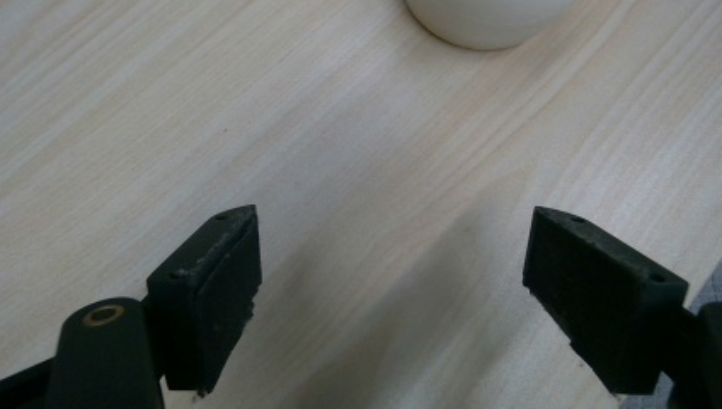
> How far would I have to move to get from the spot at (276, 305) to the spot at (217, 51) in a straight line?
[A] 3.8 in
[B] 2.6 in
[A]
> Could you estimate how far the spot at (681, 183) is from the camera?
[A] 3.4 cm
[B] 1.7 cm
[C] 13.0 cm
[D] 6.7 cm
[C]
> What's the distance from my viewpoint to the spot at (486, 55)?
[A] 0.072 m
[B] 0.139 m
[B]
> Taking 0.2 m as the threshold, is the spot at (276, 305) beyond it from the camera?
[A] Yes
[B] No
[B]
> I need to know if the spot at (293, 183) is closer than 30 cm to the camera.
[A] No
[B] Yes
[B]
